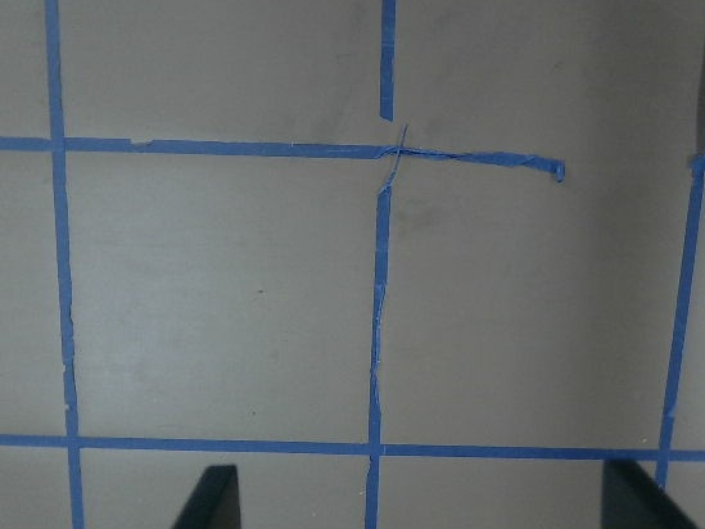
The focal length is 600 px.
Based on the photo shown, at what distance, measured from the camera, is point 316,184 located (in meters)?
0.449

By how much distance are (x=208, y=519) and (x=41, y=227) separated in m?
0.404

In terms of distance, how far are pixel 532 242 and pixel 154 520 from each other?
38.3 centimetres

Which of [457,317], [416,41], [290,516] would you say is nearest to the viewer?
[416,41]

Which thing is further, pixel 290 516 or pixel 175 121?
pixel 290 516

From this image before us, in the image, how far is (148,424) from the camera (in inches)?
19.12

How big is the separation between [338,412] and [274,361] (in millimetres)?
66

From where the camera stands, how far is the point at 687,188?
1.451 feet

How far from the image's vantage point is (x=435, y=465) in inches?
19.16

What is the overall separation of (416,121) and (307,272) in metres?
0.141

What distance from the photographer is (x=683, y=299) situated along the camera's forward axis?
1.500 ft

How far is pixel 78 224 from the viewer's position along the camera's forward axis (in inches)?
18.05

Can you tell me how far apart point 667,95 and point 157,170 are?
38.2cm

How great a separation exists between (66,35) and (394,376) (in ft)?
1.157

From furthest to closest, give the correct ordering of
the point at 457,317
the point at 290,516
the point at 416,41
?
1. the point at 290,516
2. the point at 457,317
3. the point at 416,41

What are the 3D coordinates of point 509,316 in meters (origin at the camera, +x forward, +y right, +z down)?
(0.463, 0.123, 0.041)

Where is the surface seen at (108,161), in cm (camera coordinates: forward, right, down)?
(44.9, -18.2, -7.7)

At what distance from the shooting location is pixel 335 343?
47.0cm

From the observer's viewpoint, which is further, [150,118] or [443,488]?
[443,488]

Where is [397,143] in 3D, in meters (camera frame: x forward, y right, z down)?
(0.442, 0.034, -0.090)

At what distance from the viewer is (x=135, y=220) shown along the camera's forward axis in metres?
0.457

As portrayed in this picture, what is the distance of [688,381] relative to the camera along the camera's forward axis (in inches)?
18.46

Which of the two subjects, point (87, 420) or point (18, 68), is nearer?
point (18, 68)
